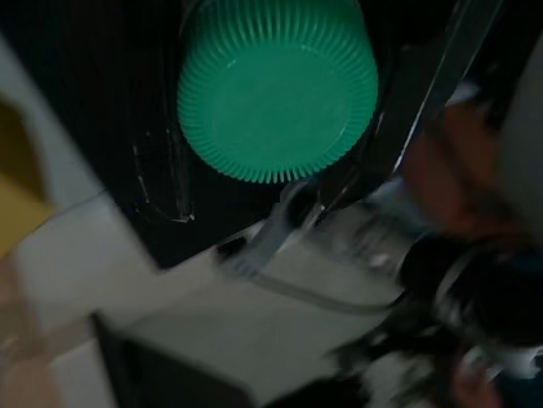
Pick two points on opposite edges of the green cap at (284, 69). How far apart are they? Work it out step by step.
True size ≈ 2.6 cm
Edge pixels: (181, 69), (375, 69)
Size in the image = 375 − 181 = 194 px
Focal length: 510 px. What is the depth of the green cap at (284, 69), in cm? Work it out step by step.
Distance from the camera = focal length × true size ÷ size in the image = 510 × 2.6 ÷ 194 = 6.8 cm
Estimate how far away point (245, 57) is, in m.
0.06
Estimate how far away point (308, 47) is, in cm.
6.2
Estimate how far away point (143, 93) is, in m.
0.07
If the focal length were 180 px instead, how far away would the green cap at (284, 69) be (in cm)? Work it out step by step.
Distance from the camera = focal length × true size ÷ size in the image = 180 × 2.6 ÷ 194 = 2.4 cm
